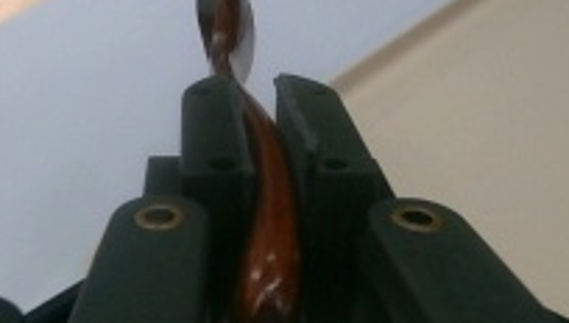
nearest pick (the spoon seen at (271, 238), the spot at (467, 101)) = spoon seen at (271, 238)
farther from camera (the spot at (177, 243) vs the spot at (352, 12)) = spot at (352, 12)
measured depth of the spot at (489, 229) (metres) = 0.263
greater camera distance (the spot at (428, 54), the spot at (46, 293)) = spot at (428, 54)
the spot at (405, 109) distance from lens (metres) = 0.310
